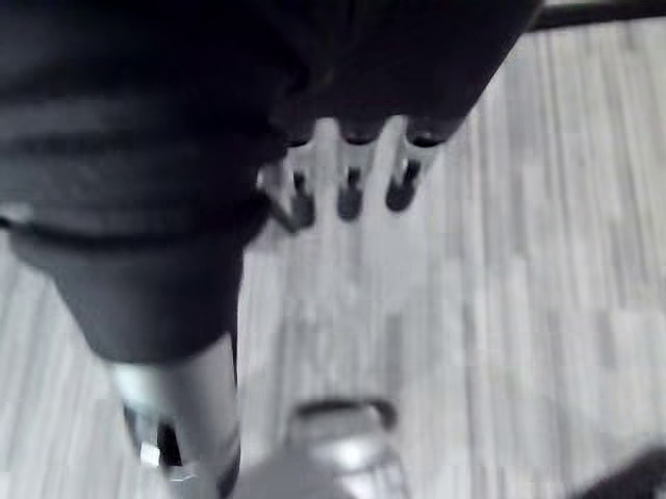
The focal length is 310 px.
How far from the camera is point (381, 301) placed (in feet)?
1.976

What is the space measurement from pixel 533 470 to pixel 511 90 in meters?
0.666

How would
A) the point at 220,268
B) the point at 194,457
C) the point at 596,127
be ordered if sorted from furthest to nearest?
the point at 596,127 > the point at 194,457 > the point at 220,268

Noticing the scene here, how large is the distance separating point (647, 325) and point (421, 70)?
0.650 meters

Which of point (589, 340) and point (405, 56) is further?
point (589, 340)

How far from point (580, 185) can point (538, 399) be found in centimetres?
37.0

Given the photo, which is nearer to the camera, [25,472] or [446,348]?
[446,348]

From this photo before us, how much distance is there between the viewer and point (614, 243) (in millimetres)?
517

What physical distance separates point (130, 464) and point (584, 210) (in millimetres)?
998

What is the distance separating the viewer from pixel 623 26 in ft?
1.897

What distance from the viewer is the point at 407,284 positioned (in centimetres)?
59.6

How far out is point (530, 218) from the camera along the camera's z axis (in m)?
0.560

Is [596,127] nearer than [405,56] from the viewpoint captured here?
No

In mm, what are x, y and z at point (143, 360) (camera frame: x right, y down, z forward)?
(-40, 22, 70)

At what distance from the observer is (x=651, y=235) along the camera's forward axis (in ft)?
1.655

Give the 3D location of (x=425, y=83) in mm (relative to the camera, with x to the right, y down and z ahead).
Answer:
(23, -41, 72)

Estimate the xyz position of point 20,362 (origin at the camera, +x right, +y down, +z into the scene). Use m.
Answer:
(-0.785, 0.261, 0.808)

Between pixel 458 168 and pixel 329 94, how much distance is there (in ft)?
2.025

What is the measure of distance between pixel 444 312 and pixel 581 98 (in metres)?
0.467

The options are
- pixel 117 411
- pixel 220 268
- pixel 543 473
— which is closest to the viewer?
pixel 220 268

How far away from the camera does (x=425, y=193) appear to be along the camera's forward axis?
61.8 cm

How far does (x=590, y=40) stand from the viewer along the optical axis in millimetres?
590

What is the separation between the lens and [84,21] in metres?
0.048
